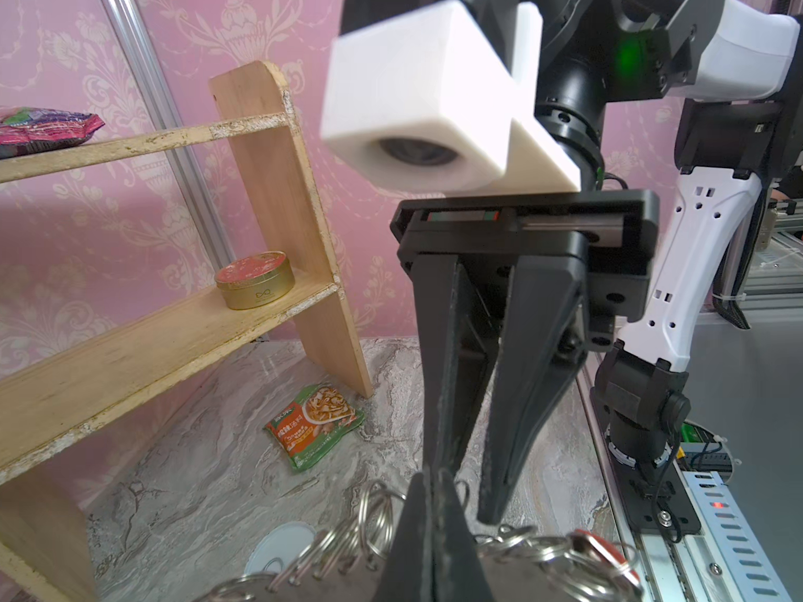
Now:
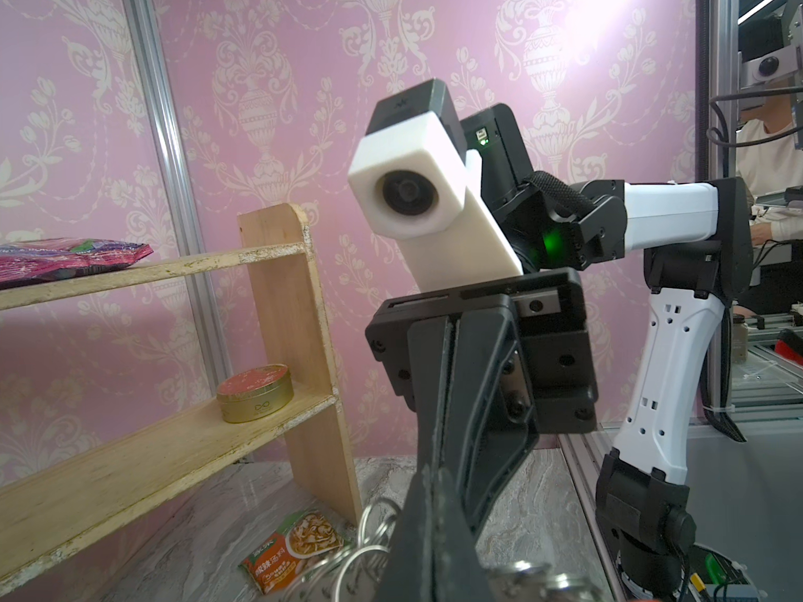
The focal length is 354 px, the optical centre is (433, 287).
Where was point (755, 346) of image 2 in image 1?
[779, 232]
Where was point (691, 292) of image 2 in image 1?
[730, 171]
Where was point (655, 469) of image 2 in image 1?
[660, 360]
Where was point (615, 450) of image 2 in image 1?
[620, 342]
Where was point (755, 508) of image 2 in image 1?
[745, 389]
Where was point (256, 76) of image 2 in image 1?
out of view
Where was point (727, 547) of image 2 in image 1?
[712, 423]
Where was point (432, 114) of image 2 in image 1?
moved
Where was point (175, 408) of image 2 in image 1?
[184, 293]
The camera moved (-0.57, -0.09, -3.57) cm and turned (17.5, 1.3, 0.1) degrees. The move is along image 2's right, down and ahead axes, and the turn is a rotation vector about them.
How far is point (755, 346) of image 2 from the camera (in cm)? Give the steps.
In image 1: (779, 232)
Lens distortion: small
Without the rotation = (779, 232) rotated by (-17.5, -1.3, -0.1) degrees = (763, 340)
Disparity in x = 763 - 755 = 8 px, too small to triangulate
Estimated depth ≈ 93.3 cm
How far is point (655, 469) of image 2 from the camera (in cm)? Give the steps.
In image 1: (660, 360)
Lens distortion: small, but non-square pixels can throw off triangulation
Estimated depth ≈ 37.3 cm
